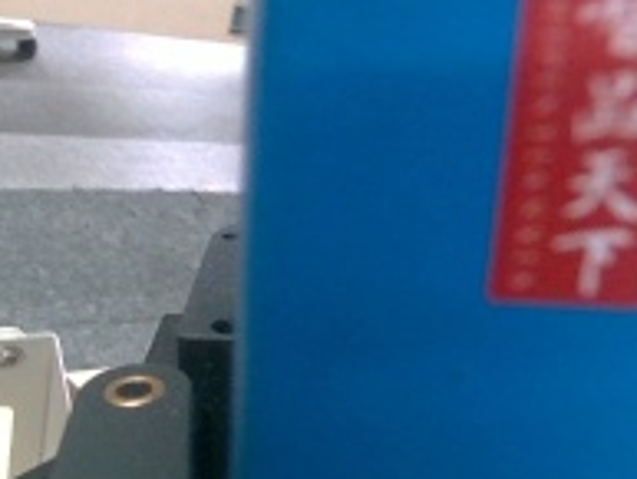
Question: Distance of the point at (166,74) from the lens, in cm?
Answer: 195.1 centimetres

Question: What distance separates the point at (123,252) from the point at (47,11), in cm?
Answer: 46.3 centimetres

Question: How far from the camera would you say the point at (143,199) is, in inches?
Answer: 59.7 inches

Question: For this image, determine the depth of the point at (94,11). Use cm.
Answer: 131.6 centimetres

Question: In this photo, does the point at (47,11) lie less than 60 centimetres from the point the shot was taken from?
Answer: no

